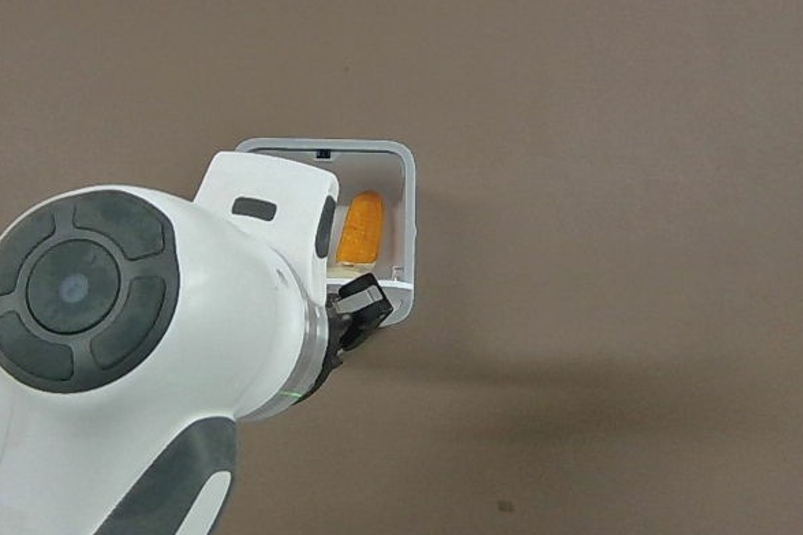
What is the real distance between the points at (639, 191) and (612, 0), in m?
0.19
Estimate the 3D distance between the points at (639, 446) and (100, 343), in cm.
67.5
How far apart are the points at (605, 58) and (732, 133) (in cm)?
14.0
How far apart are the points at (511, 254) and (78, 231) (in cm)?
62.0
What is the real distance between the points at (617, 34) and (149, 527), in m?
0.74
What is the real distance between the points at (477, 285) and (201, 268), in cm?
58.4
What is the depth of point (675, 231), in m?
0.89
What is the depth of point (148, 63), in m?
0.90
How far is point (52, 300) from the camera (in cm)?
31.0
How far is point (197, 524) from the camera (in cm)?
36.9
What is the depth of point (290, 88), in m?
0.90
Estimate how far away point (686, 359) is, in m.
0.86
